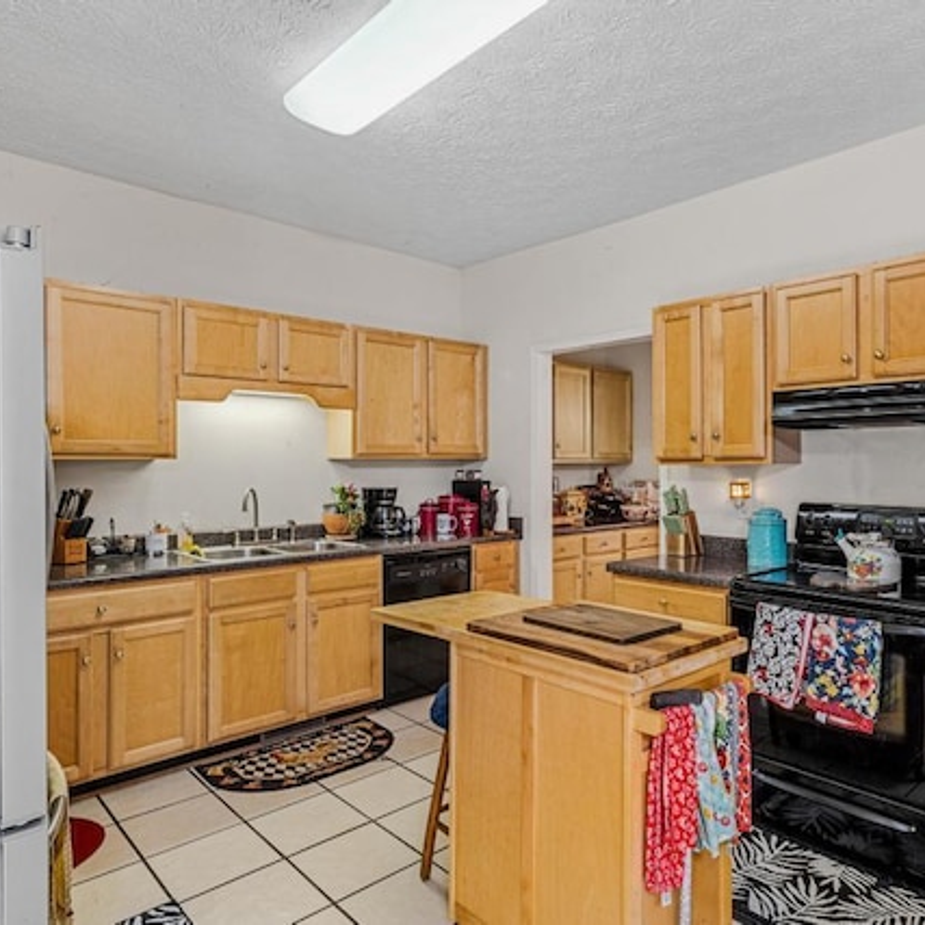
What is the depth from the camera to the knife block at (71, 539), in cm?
315.3
